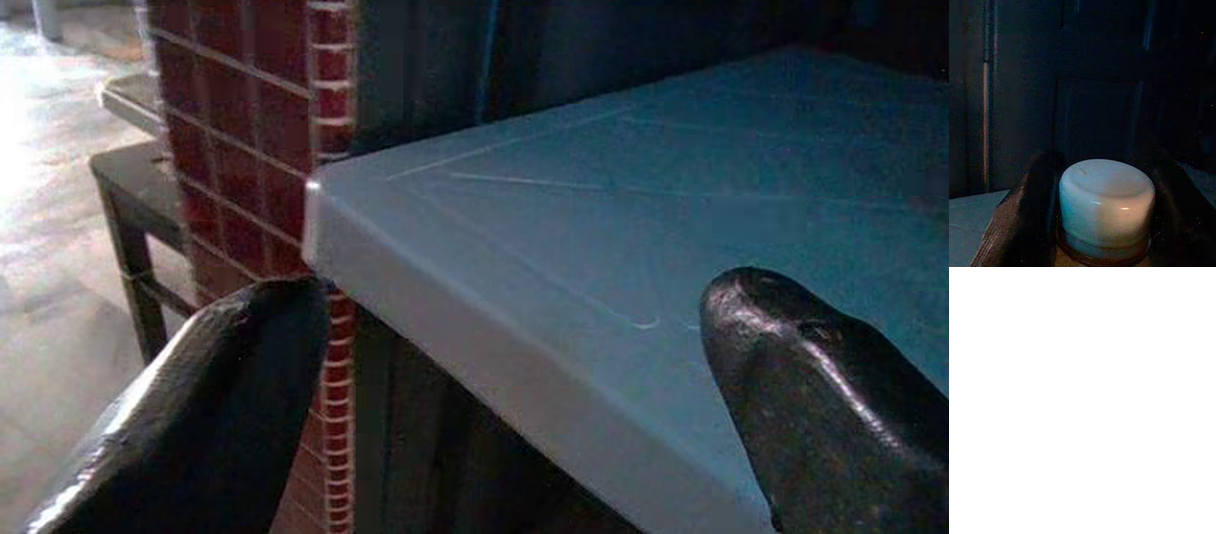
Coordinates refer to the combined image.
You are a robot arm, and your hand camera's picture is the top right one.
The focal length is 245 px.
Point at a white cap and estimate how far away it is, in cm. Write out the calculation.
Pixel: (1106, 200)
Edge pixels: (1060, 214), (1150, 214)
Size in pixels = 1150 − 1060 = 90 px
Real size ≈ 2.5 cm
Distance = focal length × real size ÷ size in pixels = 245 × 2.5 ÷ 90 = 6.8 cm
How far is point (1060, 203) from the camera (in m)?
0.073
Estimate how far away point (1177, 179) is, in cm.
7.2
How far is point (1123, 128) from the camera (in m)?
0.571
